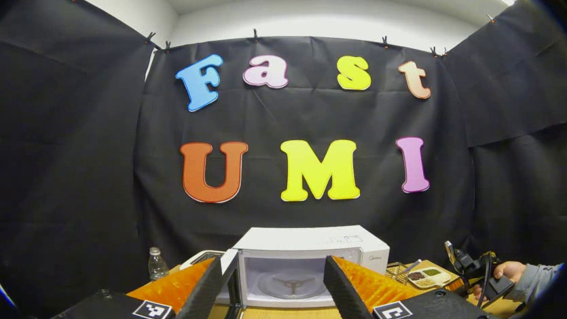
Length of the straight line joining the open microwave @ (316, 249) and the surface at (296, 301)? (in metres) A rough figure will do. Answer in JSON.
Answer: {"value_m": 0.18}
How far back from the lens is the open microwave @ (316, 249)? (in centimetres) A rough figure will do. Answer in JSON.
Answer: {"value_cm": 47}
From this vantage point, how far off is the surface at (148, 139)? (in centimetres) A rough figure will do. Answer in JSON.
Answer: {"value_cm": 86}
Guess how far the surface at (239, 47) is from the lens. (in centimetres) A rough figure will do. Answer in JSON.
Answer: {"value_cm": 101}
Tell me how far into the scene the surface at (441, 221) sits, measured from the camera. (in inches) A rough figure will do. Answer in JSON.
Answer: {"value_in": 32}
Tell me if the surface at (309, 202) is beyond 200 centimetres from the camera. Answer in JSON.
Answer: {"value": false}
